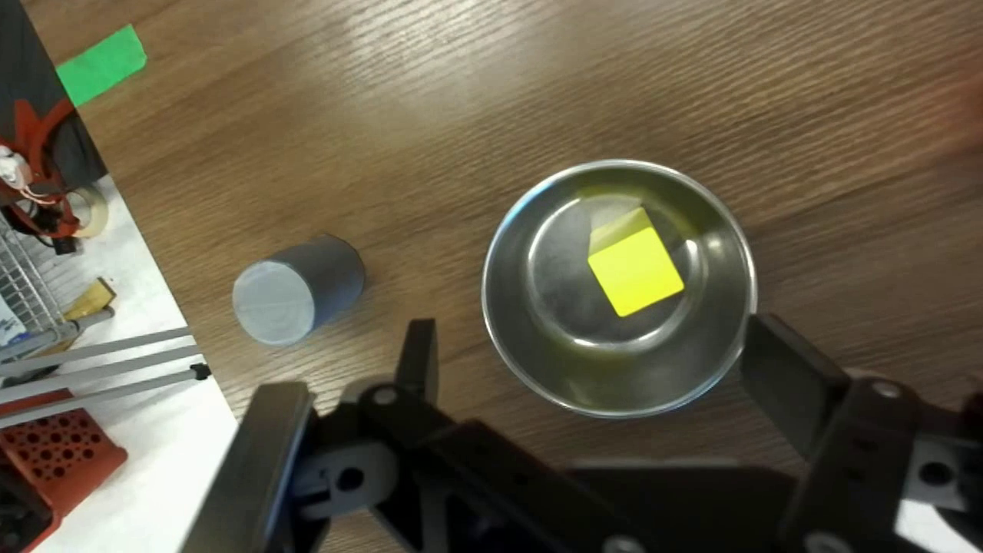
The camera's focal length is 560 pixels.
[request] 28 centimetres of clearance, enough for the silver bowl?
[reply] yep
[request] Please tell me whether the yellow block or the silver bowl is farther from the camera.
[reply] the silver bowl
